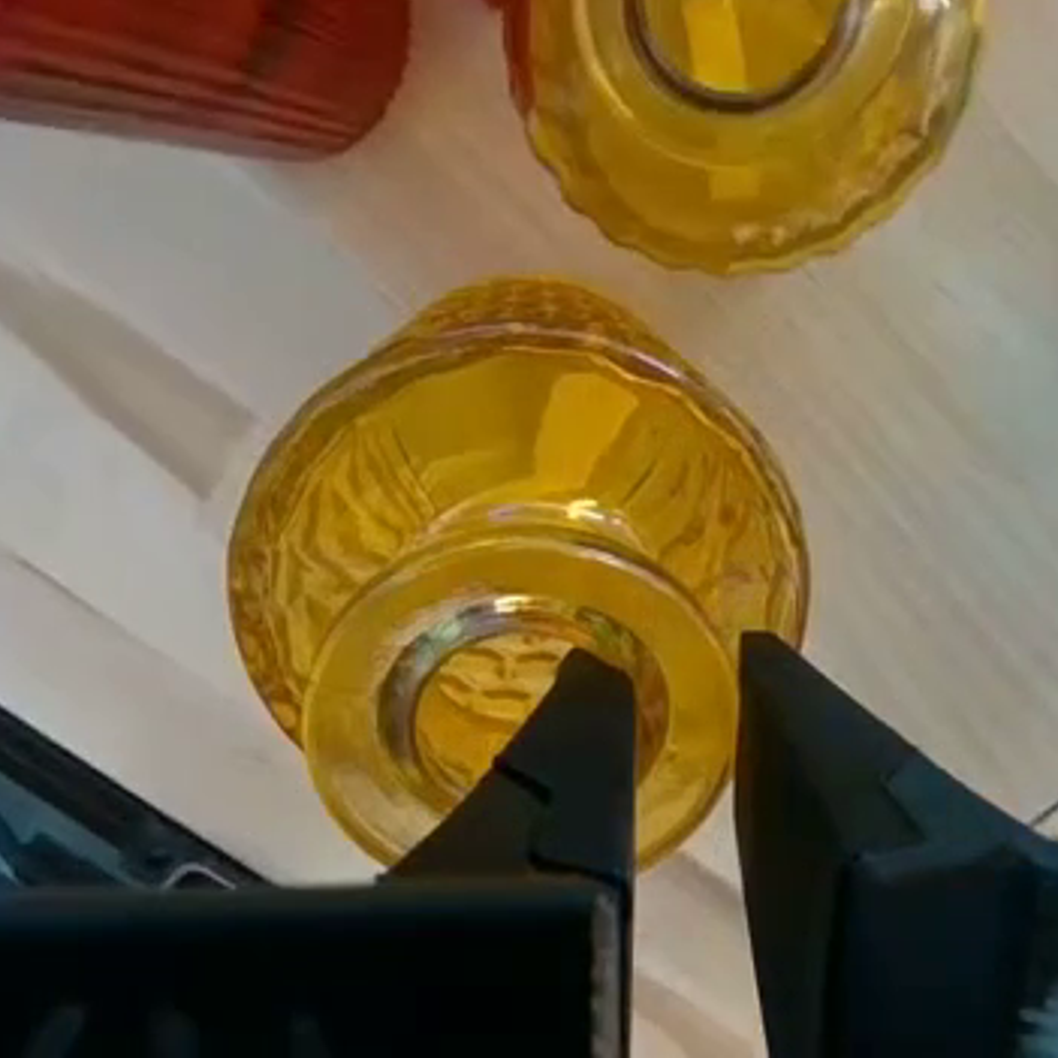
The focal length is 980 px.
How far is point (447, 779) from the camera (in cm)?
10.7
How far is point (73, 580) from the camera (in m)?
0.29
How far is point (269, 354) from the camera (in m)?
0.27
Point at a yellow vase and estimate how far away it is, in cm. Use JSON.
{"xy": [516, 504], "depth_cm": 10.8}
